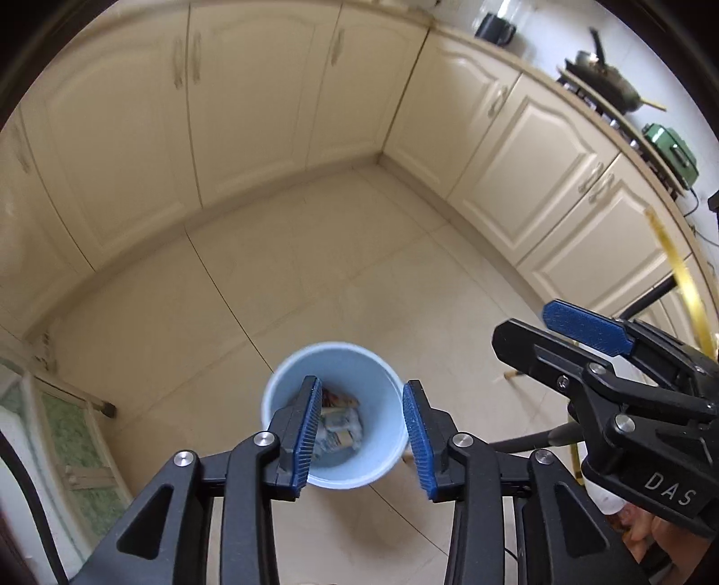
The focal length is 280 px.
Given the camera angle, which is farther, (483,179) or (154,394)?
(483,179)

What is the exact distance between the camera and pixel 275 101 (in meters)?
0.637

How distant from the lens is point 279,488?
64 millimetres

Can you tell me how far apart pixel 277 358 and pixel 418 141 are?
1.096 metres

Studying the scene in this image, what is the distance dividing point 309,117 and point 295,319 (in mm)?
682

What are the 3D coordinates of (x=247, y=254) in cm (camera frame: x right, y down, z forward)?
(-36.4, -19.2, 84.9)

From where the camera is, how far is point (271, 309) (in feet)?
2.580

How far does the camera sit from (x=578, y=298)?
2.986 feet

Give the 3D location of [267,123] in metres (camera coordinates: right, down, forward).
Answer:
(-0.288, -0.587, 0.692)

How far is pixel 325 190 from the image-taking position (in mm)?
1071

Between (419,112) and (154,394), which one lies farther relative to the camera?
(419,112)

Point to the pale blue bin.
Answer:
(335, 412)

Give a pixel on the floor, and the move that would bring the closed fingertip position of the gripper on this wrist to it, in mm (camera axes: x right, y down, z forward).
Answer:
[315, 270], offset (-144, -172, 752)

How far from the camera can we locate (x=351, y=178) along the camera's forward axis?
1.147m

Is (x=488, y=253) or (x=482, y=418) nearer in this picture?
(x=482, y=418)

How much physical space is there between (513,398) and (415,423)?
92.5 cm

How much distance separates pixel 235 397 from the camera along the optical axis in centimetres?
64.7

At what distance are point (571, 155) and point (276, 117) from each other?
983 millimetres

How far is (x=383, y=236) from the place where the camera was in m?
1.024
